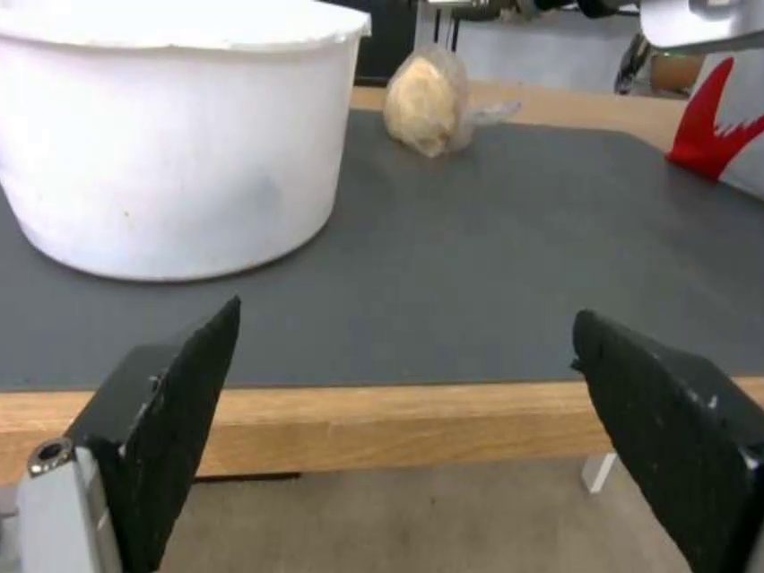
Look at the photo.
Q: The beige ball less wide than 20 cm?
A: yes
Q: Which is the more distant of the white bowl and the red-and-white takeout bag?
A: The red-and-white takeout bag is more distant.
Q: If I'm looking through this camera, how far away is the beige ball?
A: About 41.0 cm.
